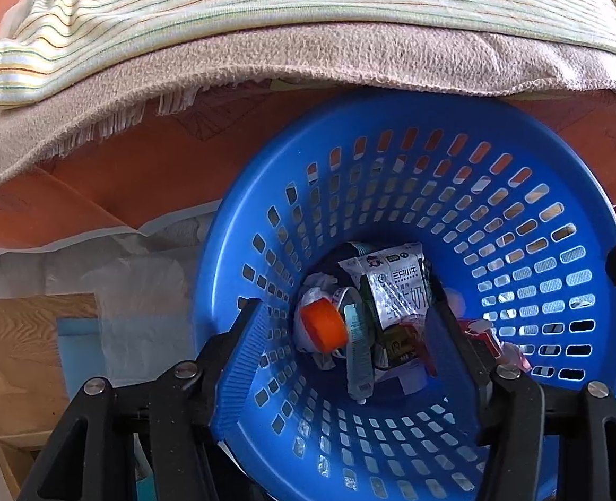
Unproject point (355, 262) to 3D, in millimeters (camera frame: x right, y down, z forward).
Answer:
(49, 12, 337)

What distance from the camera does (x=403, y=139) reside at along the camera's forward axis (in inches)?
7.68

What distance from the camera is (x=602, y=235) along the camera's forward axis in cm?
14.5

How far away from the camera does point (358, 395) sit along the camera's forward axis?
311 mm

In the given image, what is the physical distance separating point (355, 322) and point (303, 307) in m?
0.054

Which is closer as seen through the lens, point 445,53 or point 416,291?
point 445,53

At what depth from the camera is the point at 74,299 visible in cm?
38.6

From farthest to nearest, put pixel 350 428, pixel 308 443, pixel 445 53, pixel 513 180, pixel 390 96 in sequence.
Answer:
pixel 350 428 → pixel 513 180 → pixel 308 443 → pixel 390 96 → pixel 445 53

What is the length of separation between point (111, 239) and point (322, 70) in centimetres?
38.3

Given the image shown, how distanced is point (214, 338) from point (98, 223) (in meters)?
0.214

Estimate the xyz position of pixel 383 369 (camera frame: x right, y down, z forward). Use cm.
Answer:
(7.7, 12.7, 32.5)

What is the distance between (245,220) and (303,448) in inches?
5.00

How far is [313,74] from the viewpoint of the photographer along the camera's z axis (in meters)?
0.093

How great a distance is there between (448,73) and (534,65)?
4.8 centimetres

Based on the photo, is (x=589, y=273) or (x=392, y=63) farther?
(x=589, y=273)

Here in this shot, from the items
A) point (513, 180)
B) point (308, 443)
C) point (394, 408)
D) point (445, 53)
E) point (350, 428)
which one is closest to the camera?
point (445, 53)

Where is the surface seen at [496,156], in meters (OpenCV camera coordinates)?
(0.127, -0.063, 0.188)

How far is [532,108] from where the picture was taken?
15.3cm

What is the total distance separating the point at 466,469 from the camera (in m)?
0.157

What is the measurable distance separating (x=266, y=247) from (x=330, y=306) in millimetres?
130

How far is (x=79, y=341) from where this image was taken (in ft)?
1.219

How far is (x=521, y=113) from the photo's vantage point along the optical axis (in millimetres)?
151

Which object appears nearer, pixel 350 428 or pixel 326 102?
pixel 326 102
